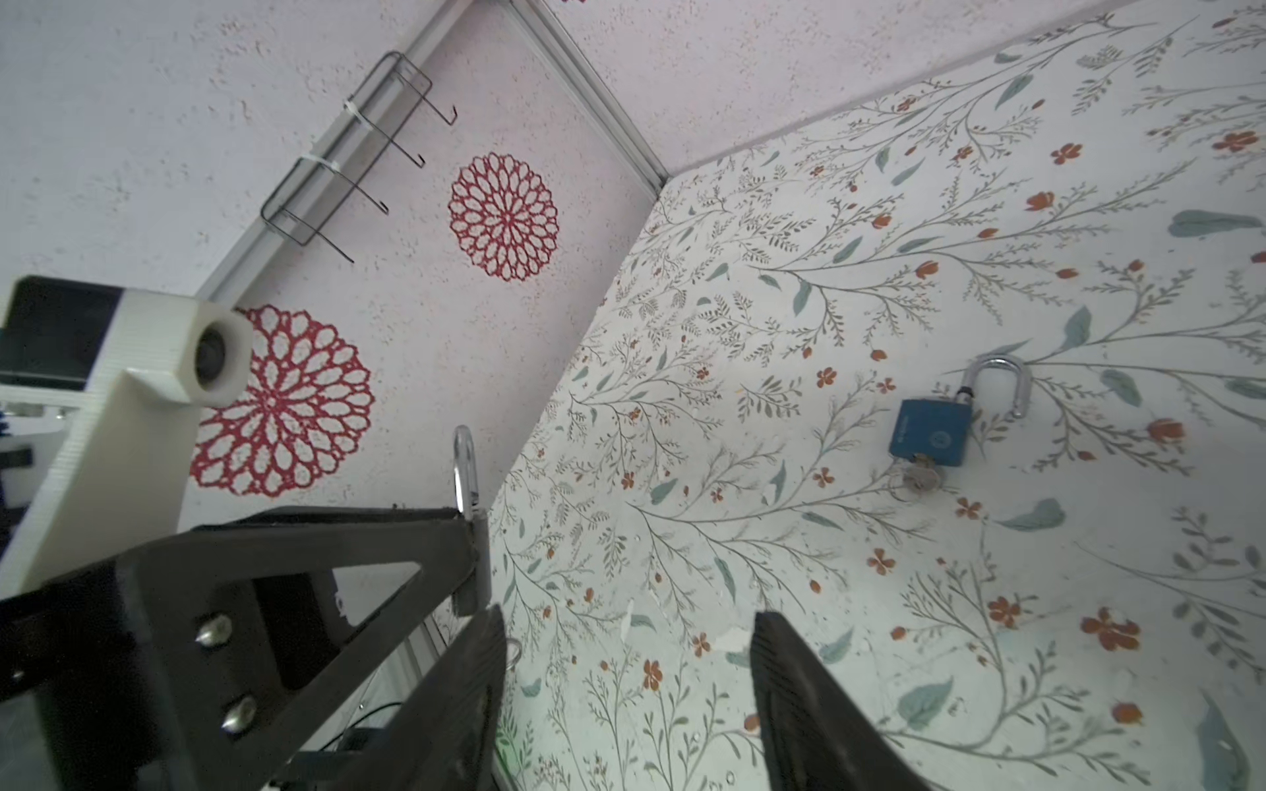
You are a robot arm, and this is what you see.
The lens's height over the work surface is 30 cm.
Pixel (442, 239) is 22 cm above the work surface.
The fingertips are 22 cm off the work surface.
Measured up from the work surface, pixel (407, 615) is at 23 cm.
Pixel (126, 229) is 45 cm above the work surface.
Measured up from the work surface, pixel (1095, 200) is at 0 cm.
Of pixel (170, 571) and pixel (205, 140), pixel (205, 140) is higher.
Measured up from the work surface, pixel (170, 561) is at 29 cm.
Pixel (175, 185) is 44 cm above the work surface.
